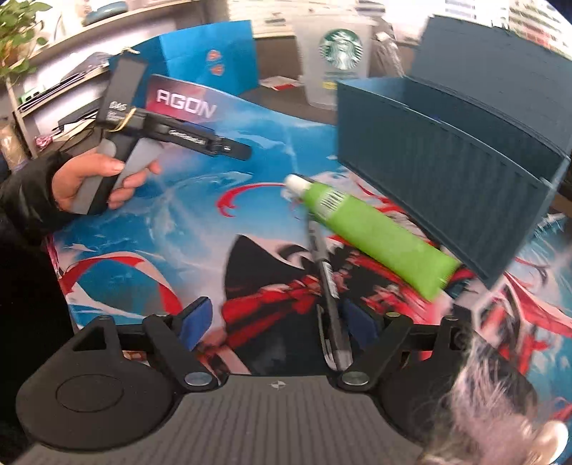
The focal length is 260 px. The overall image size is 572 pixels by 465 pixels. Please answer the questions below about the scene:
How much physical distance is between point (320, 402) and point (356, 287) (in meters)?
0.135

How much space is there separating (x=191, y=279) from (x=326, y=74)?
1.290ft

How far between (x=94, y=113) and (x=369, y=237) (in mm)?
981

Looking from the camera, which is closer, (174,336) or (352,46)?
(174,336)

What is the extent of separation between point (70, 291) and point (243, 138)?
0.980 feet

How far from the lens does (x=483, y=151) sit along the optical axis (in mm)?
124

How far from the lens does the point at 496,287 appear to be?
0.500 feet

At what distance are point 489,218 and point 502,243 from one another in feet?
0.063

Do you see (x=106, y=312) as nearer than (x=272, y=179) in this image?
Yes

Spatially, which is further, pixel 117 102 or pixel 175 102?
pixel 175 102

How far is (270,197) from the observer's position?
0.258 meters

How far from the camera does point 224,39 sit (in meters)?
0.470

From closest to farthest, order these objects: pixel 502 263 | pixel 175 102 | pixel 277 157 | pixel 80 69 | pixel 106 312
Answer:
pixel 502 263 → pixel 106 312 → pixel 277 157 → pixel 175 102 → pixel 80 69

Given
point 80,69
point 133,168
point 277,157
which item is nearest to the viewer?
point 133,168

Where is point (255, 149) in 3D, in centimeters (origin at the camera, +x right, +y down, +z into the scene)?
(-2.8, -11.6, 33.7)

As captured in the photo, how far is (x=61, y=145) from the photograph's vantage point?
1.966 feet

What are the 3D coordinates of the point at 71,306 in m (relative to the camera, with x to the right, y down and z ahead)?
(-0.186, 0.062, 0.184)

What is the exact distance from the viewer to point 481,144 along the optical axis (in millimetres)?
124

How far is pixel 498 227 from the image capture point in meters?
0.134

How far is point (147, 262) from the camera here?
0.213 m

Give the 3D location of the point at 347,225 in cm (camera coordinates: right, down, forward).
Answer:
(5.5, -0.9, 20.1)

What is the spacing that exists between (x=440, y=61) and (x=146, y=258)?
370 millimetres

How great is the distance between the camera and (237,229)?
0.230m
